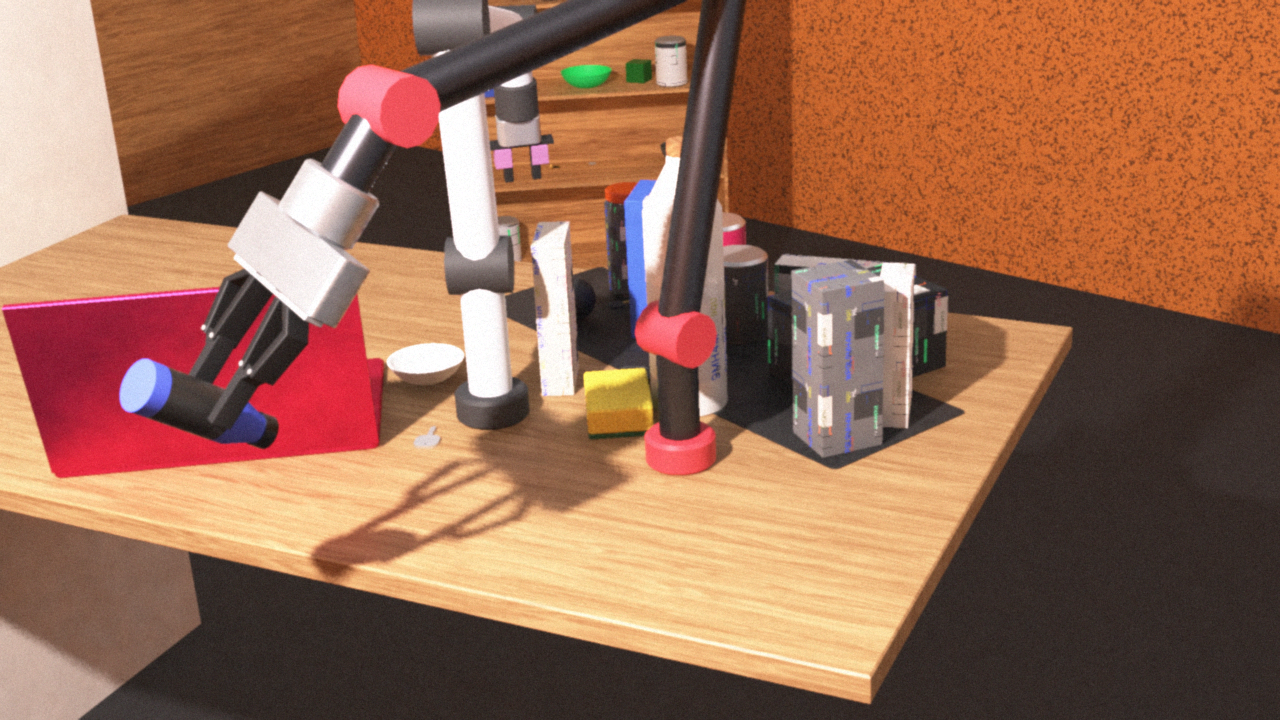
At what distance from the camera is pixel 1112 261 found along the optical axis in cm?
423.0

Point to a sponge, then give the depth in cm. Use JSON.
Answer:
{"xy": [618, 403], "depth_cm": 179.8}

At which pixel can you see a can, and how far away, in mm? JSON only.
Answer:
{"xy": [745, 294], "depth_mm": 1992}

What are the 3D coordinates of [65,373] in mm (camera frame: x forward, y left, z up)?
(1688, 599, -14)

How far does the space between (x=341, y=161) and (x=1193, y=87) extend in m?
3.12

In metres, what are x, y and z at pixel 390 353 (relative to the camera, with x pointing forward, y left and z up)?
(2.054, 0.317, 0.008)

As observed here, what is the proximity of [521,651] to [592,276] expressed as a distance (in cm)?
86.0

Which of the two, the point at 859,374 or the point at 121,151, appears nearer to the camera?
the point at 859,374

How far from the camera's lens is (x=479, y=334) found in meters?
1.80

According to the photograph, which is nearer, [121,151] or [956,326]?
[956,326]

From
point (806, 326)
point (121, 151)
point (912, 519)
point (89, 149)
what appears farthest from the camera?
point (121, 151)

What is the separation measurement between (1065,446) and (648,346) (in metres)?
2.03

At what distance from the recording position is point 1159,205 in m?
4.09

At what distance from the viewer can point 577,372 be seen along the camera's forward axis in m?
1.96

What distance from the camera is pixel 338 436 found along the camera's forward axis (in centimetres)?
178.3

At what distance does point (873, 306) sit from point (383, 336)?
71.9cm

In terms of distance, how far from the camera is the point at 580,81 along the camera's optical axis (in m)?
3.85

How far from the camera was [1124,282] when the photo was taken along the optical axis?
4.23 meters

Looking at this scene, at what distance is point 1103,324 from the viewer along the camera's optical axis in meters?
4.10
